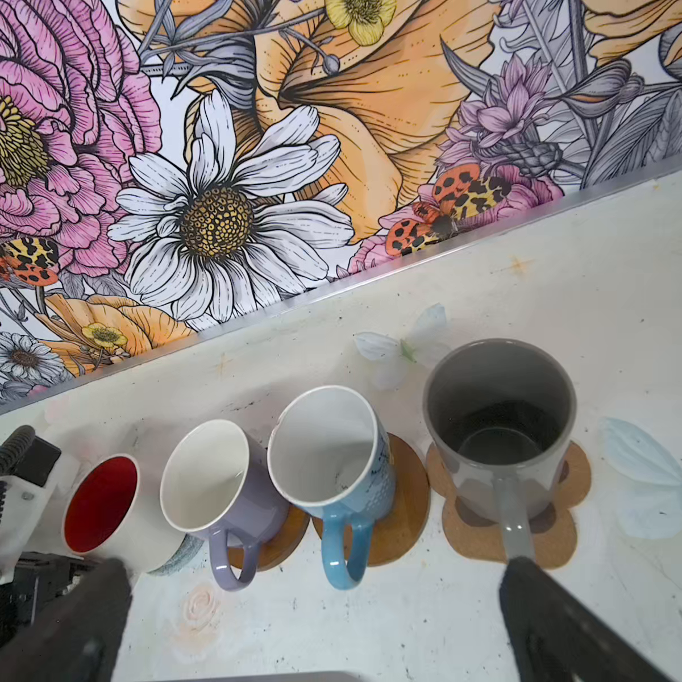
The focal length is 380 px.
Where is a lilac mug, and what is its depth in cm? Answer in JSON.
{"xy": [217, 484], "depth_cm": 36.1}
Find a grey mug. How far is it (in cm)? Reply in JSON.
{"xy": [498, 389], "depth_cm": 27.1}
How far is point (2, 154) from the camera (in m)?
0.40
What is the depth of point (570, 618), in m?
0.07
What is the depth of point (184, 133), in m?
0.39
